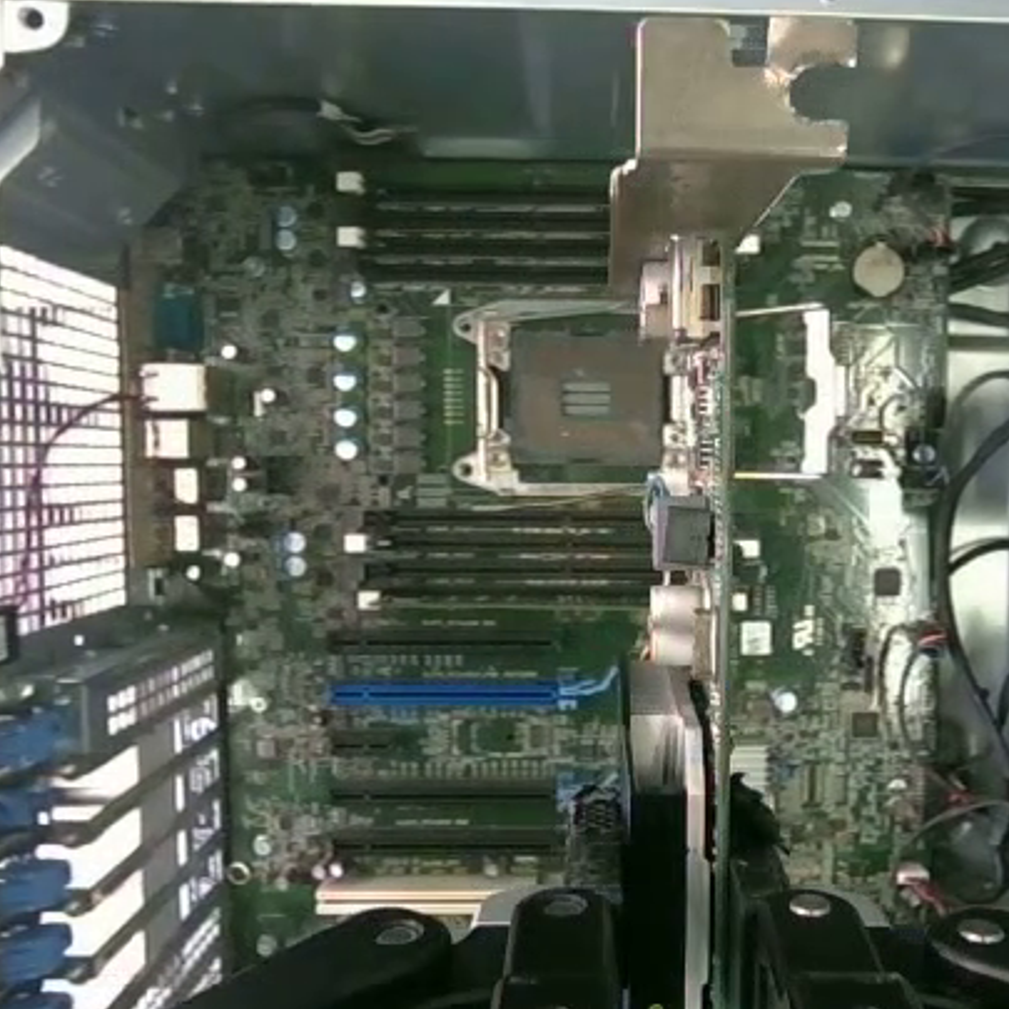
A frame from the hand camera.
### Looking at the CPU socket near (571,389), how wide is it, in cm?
I'd estimate 7.4 cm.

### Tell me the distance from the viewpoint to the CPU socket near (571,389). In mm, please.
Estimated at 382 mm.

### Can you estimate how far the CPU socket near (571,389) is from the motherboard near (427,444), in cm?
About 6.0 cm.

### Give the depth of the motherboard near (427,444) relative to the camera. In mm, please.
382 mm or so.

